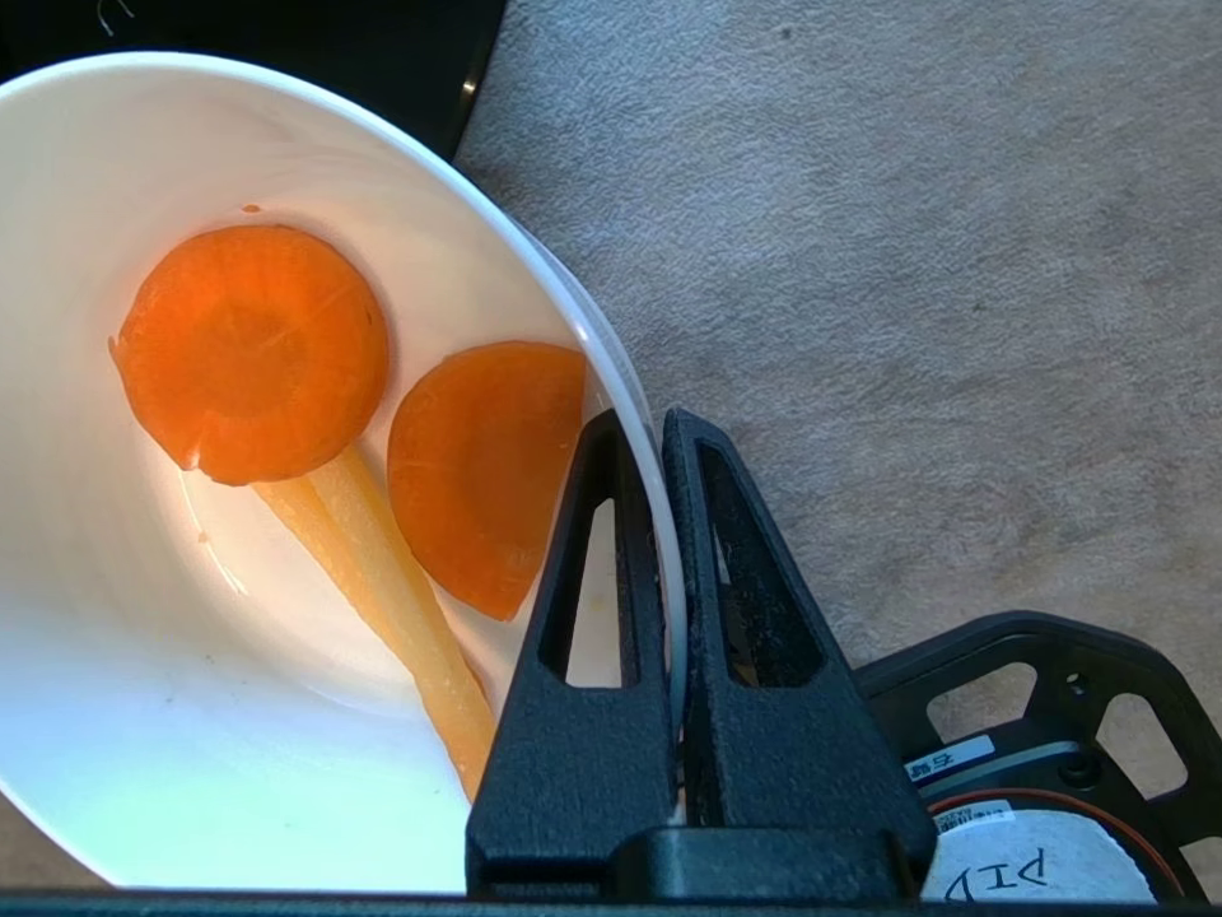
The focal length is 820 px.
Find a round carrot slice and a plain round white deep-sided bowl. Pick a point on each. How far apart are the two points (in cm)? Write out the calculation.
Round carrot slice: at (248, 348), depth ≈ 13.2 cm
Plain round white deep-sided bowl: at (169, 689), depth ≈ 14.7 cm
Difference in the image plane ≈ 6.3 cm
Depth difference = 14.7 − 13.2 = 1.5 cm
Distance = √(difference in the image plane² + depth difference²) = √(6.3² + 1.5²) = 6.5 cm
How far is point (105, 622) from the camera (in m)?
0.143
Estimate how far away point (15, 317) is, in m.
0.123
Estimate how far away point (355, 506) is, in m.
0.140
